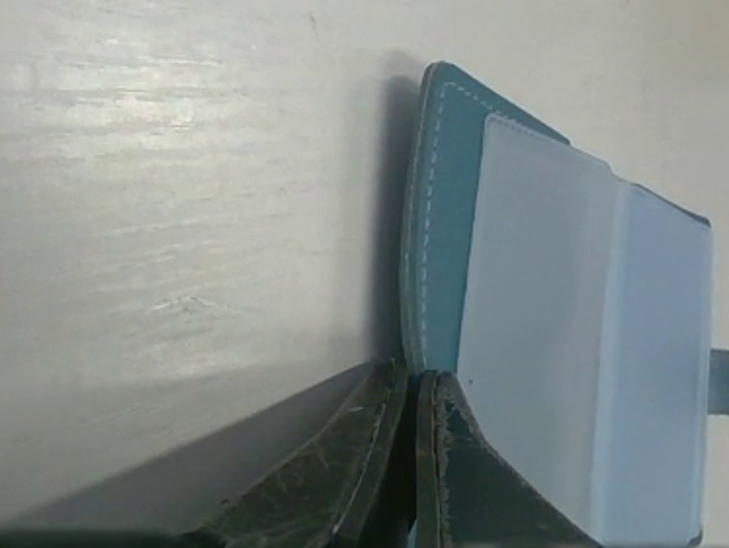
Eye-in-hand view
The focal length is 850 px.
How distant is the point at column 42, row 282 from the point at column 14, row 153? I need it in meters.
About 0.016 m.

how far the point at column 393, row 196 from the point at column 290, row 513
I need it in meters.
About 0.085 m.

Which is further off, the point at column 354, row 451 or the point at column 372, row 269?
The point at column 372, row 269.

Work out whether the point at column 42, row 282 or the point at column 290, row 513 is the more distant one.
The point at column 42, row 282.

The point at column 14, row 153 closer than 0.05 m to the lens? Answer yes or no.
No.

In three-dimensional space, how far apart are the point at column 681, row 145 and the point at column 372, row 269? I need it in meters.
About 0.158 m.

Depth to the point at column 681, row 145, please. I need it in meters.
About 0.268 m.

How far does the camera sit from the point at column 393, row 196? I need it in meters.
About 0.158 m.

